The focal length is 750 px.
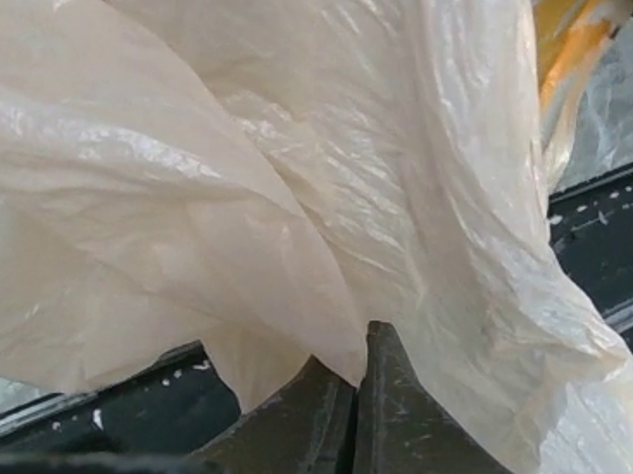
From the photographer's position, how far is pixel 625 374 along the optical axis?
0.137m

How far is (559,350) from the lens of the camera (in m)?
0.138

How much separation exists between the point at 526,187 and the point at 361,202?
0.033 m

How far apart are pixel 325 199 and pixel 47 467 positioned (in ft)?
0.383

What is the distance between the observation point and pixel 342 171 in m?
0.151

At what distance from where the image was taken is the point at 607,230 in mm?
356

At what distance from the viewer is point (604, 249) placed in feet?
1.174

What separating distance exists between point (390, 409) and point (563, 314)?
0.191 feet

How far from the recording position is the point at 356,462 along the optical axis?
82 millimetres

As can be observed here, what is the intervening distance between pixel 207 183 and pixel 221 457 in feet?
0.234

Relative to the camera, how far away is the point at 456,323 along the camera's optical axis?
14.7 centimetres

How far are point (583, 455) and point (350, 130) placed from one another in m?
0.077

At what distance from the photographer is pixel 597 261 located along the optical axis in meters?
0.356

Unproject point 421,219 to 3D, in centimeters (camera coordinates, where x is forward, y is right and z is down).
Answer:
(14.7, 2.1, -0.3)

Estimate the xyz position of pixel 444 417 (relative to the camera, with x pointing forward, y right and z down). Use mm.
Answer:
(93, 16, 23)

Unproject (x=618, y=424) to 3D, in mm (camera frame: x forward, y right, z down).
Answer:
(132, 56, 35)

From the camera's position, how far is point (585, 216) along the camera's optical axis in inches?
13.74

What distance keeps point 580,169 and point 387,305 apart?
0.228m
